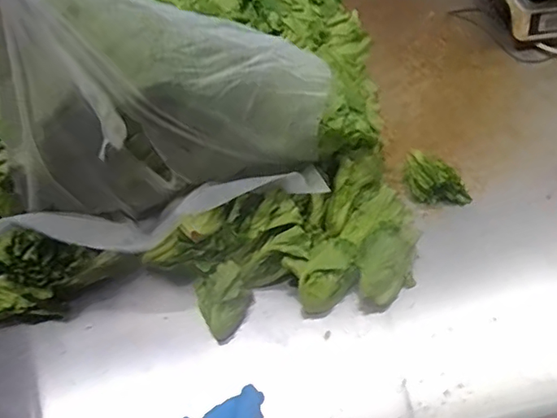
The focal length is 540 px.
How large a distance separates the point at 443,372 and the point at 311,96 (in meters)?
0.388

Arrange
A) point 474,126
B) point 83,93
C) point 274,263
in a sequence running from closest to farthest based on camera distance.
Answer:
point 83,93 < point 274,263 < point 474,126

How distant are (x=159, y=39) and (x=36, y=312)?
0.404 meters

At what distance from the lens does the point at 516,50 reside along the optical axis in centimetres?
111.5

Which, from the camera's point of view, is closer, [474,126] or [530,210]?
[530,210]

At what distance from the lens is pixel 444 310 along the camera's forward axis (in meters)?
0.728

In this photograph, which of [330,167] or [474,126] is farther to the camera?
[474,126]

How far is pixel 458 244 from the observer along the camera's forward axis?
80.5 cm

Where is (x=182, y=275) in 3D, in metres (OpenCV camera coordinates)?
(-0.133, 0.097, 0.796)

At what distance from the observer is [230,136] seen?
752 millimetres

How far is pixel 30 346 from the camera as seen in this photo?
0.774 metres

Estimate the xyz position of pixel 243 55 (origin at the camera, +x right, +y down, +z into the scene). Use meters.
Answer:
(-0.037, -0.178, 0.680)

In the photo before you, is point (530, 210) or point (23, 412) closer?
point (23, 412)

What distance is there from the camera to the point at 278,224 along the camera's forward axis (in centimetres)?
76.2

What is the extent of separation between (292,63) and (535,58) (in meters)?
0.663

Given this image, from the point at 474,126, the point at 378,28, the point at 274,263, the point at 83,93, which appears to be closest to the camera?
the point at 83,93

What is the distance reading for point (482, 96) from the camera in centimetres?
103.1

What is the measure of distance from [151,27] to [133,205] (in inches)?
9.78

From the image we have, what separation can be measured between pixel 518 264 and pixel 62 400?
0.658 meters

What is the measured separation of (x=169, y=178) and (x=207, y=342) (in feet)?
0.751

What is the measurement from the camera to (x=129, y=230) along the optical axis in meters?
0.772

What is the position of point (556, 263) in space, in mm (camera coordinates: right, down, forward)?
(422, 82, 772)

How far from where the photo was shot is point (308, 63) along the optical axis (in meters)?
0.697
